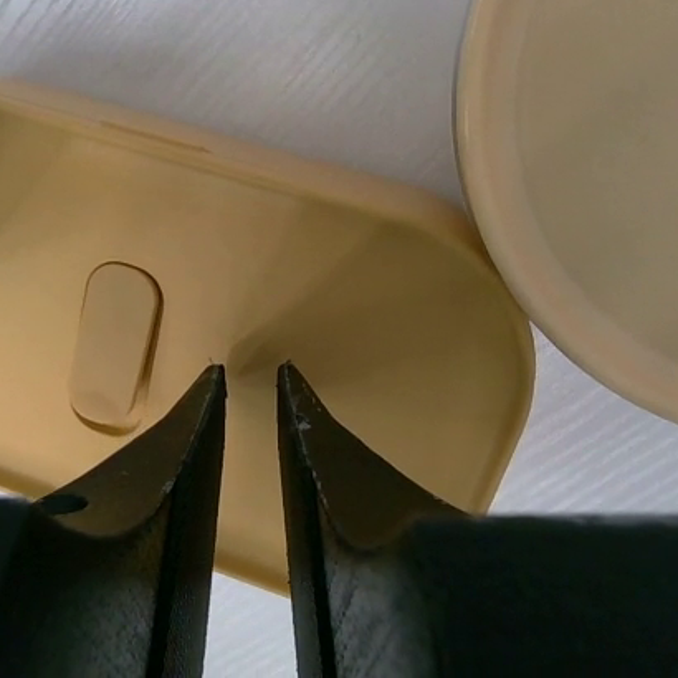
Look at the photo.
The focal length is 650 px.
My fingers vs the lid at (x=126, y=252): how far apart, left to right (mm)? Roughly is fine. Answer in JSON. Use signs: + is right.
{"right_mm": -28}
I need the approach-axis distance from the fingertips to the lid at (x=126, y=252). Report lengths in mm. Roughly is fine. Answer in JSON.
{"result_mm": 22}
